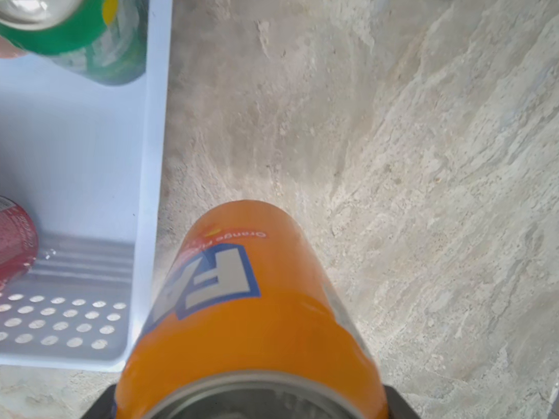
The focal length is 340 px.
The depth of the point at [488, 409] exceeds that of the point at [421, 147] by 6 cm.
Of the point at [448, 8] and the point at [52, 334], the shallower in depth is the point at [52, 334].
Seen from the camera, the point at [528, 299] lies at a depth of 34 cm.
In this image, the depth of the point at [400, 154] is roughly 29 cm.
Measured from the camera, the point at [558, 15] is 29 cm away.
